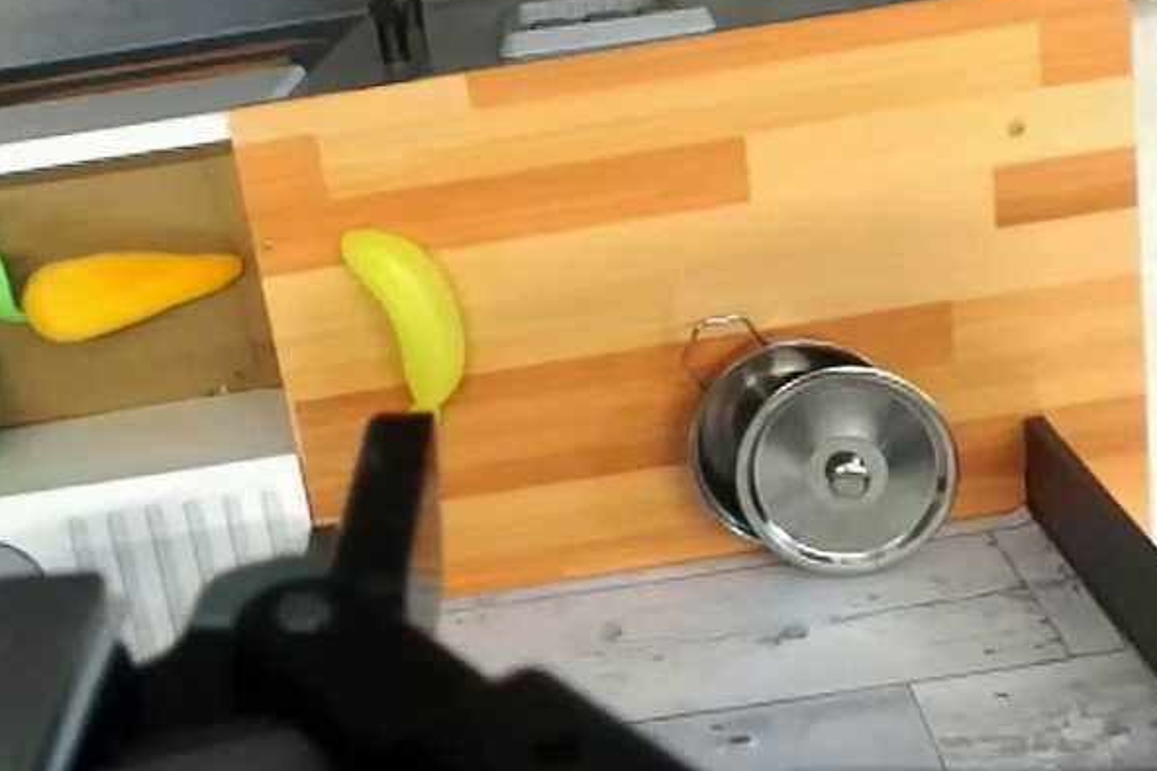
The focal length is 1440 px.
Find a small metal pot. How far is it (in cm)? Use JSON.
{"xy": [726, 440], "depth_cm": 64.6}
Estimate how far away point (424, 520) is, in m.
0.135
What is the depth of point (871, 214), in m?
0.644
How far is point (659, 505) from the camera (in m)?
0.681
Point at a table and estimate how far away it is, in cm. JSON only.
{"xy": [610, 124], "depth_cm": 63.1}
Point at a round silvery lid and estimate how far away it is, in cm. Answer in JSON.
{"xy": [885, 505], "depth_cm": 62.5}
